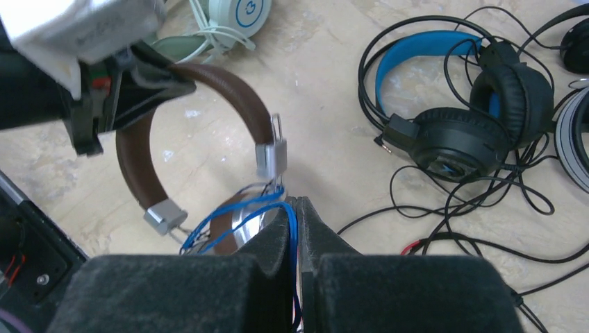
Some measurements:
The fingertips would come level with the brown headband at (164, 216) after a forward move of 6 centimetres.
